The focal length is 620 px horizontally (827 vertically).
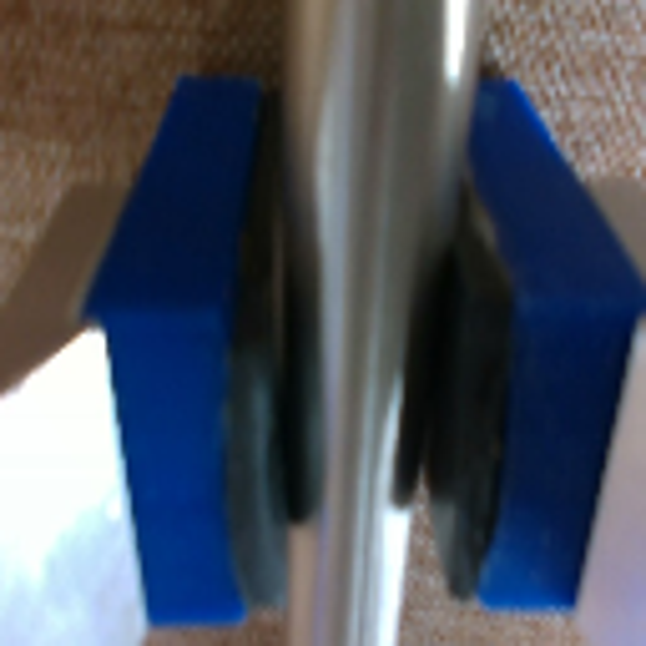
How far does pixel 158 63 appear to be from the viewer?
10.1 centimetres

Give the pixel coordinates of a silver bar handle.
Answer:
(370, 153)
